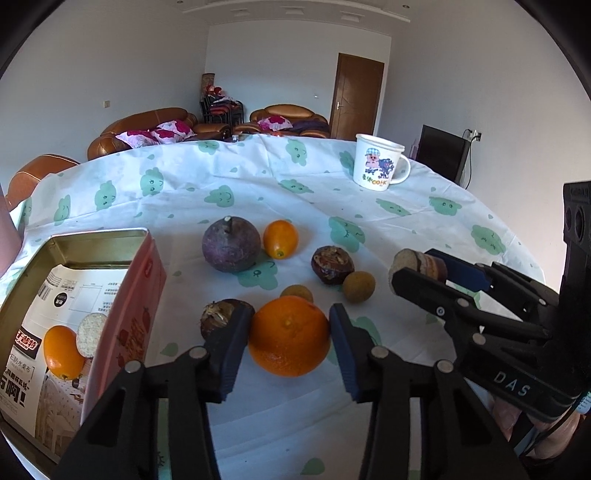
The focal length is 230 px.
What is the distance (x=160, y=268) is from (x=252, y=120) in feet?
13.33

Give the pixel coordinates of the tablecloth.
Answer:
[259,177]

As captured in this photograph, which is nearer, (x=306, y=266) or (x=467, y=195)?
(x=306, y=266)

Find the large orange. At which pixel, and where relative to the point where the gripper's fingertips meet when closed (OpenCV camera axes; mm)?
[289, 337], offset (0, 6, -26)

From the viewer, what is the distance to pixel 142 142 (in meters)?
1.78

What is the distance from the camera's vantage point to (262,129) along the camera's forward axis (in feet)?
10.04

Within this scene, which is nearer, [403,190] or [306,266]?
[306,266]

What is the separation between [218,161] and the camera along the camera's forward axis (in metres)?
0.36

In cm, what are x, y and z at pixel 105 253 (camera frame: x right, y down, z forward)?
(-18.0, 0.0, 16.7)

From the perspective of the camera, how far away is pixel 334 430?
100mm

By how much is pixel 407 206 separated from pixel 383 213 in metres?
0.08

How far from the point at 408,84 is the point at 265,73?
254.9 cm

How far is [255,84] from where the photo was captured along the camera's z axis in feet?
11.07

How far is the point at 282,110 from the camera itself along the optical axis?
10.851 feet

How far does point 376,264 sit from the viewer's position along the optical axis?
21.8 centimetres

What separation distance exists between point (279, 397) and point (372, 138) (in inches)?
18.58

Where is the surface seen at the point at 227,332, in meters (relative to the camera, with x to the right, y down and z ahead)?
(-0.027, 0.035, 0.091)

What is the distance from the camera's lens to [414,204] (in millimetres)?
373

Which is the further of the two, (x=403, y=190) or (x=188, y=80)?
(x=188, y=80)
